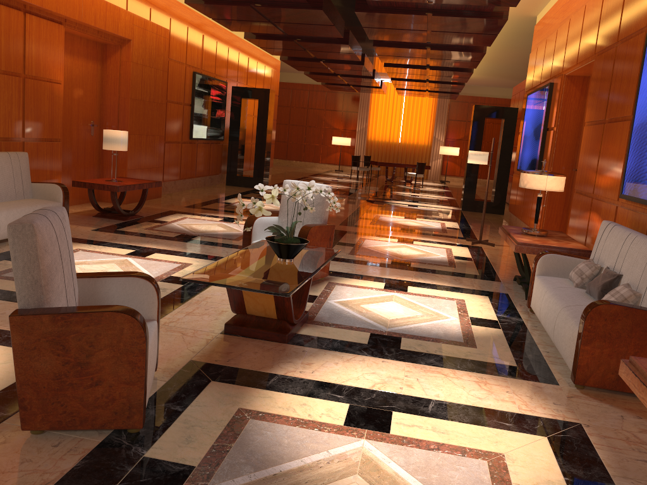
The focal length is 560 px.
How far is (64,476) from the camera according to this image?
2251mm

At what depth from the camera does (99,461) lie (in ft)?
7.76

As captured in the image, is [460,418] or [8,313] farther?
[8,313]

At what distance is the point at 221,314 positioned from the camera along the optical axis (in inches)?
172

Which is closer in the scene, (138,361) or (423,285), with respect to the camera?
(138,361)

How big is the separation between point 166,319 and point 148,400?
128 centimetres

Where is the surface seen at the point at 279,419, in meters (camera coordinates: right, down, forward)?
(-0.22, 1.01, 2.85)

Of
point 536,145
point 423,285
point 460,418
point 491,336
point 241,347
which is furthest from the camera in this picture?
point 536,145

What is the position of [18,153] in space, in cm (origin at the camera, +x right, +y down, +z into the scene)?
(-366, -80, 672)

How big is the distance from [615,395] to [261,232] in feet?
11.1

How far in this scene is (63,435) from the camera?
2.54 m

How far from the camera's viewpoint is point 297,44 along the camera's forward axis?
11618mm

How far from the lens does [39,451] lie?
7.87ft

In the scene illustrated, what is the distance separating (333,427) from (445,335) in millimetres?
1778

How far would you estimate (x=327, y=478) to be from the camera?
2.39 meters

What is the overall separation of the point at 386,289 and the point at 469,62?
790cm

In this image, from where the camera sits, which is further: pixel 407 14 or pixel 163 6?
pixel 163 6

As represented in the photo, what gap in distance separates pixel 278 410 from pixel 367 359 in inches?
38.0

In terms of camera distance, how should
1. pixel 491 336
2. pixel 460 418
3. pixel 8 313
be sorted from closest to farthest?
pixel 460 418 < pixel 8 313 < pixel 491 336

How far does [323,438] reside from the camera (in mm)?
2707

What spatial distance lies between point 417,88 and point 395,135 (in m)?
6.57

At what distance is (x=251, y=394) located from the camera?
309 cm

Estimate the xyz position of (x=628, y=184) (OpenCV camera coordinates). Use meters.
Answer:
(2.68, -0.31, 4.91)
